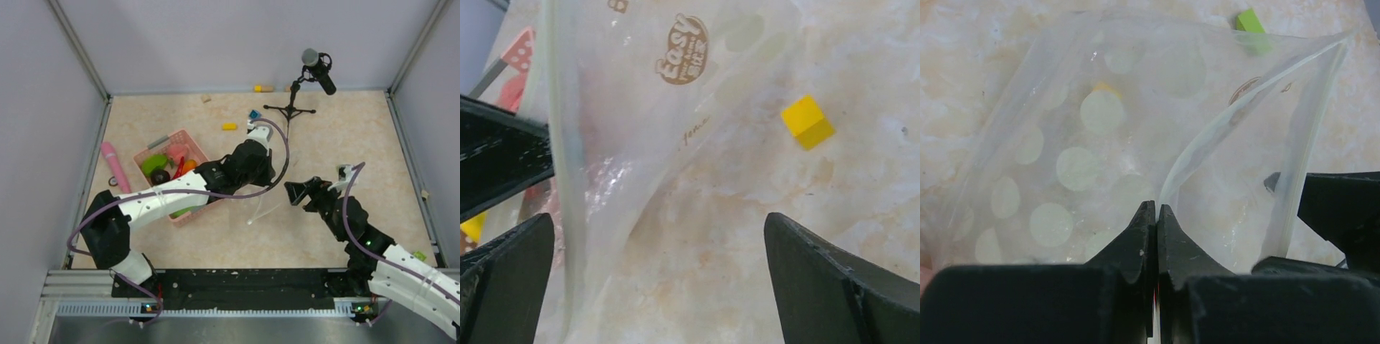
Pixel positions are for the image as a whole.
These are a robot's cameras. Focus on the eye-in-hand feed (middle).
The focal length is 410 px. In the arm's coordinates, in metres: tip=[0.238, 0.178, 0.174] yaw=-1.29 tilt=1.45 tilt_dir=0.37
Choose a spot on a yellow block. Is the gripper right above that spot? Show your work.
Yellow block: pixel (807, 121)
Spot straight below the gripper: (821, 303)
Error right in the image ≈ 0.023 m (as if seen from straight overhead; perspective puts the point's pixel left of the landing spot)
Error up in the image ≈ 0.115 m
Image right, in the arm's axes = (cos(yaw), sin(yaw)) = (cos(-1.29), sin(-1.29)) = (0.277, -0.961)
Image up, in the arm's axes = (-sin(yaw), cos(yaw)) = (0.961, 0.277)
Move = error right × image right + error up × image up = 0.023 × (0.277, -0.961) + 0.115 × (0.961, 0.277) = (0.117, 0.010) m
Goal = tip + move = (0.238, 0.178) + (0.117, 0.010) = (0.355, 0.188) m
Length of the move = √(0.117² + 0.010²) = 0.117 m
Lined up (within 0.02 m)? 0.117 ≥ 0.02, so no
